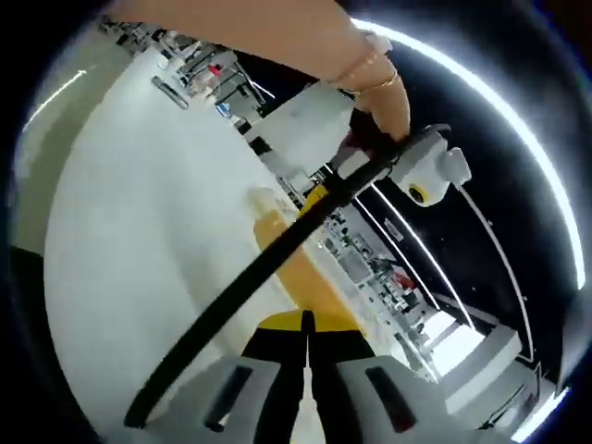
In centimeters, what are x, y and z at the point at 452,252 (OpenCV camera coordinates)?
(302.9, 57.3, 322.4)

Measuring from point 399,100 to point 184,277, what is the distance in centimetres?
24.7

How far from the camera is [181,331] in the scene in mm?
79

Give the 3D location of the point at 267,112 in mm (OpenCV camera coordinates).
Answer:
(-766, -2194, 3283)

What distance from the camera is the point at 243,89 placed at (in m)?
4.872

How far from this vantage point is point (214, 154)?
385 mm

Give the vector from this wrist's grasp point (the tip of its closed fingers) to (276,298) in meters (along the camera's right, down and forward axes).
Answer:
(-0.047, 0.027, 0.081)

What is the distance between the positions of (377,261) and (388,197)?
194.5 cm

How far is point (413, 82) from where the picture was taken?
166.7 centimetres

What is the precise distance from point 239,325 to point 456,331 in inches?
250.08

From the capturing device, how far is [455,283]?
141.71 inches

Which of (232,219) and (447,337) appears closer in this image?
(232,219)

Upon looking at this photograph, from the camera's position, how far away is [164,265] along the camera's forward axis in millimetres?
100

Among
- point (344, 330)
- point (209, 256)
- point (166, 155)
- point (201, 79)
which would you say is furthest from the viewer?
point (201, 79)

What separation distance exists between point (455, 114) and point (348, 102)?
192.1cm

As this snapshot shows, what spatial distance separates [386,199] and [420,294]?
3068 mm

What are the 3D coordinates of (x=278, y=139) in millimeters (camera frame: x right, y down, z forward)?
(-477, -1449, 3036)

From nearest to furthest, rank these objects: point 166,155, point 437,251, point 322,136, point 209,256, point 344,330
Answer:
1. point 344,330
2. point 209,256
3. point 166,155
4. point 322,136
5. point 437,251

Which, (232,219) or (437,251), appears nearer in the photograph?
(232,219)

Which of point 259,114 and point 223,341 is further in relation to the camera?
point 259,114

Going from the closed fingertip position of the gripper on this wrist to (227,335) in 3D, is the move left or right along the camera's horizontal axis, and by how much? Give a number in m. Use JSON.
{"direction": "left", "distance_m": 0.065}

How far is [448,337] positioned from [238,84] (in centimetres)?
980.8

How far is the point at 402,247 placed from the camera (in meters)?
4.893

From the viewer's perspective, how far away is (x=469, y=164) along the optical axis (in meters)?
1.766

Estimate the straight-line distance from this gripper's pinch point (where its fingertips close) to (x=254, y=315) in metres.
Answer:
0.064

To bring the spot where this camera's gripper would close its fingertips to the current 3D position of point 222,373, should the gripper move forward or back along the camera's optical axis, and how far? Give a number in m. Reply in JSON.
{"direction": "back", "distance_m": 0.082}

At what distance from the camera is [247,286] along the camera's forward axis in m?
0.065
